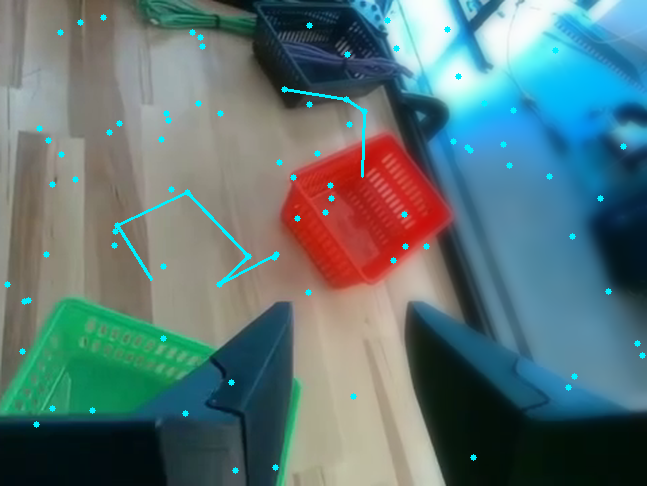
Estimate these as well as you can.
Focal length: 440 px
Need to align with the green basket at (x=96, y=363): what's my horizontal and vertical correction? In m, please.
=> 0.148 metres to the left and 0.112 metres down
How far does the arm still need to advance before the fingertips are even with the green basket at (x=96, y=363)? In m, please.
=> 0.135 metres
